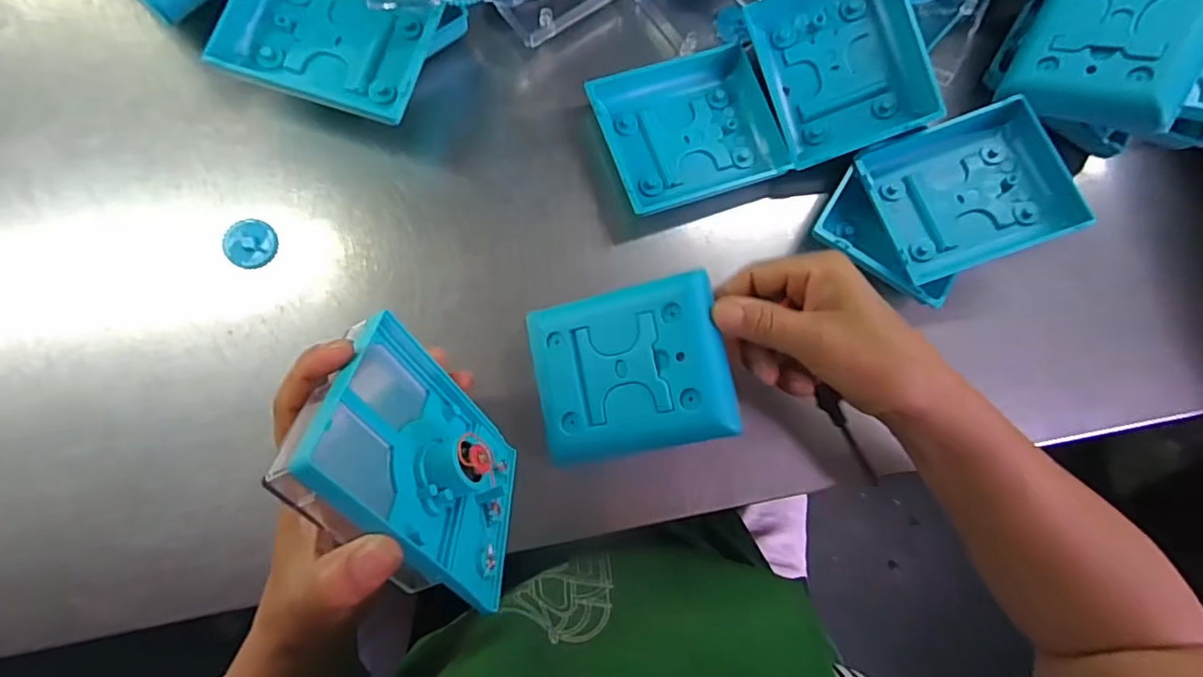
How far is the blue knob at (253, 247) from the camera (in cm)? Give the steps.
Endpoints: (221, 243), (279, 243)
Physical size ≈ 3.4 cm
Apparent size = 279 − 221 = 58 px
Focal length ≈ 570 px
Depth = focal length × physical size / apparent size = 570 × 3.4 / 58 = 33.4 cm
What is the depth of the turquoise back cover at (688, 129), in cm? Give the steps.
Endpoints: (610, 153), (767, 101)
Physical size ≈ 10.9 cm
Apparent size = √((767 − 610)² + (153 − 101)²) = 165 px
Depth = focal length × physical size / apparent size = 570 × 10.9 / 165 = 37.7 cm
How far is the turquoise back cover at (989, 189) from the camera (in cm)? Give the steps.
Endpoints: (883, 225), (1061, 156)
Physical size ≈ 12.4 cm
Apparent size = √((1061 − 883)² + (225 − 156)²) = 191 px
Depth = focal length × physical size / apparent size = 570 × 12.4 / 191 = 37.0 cm
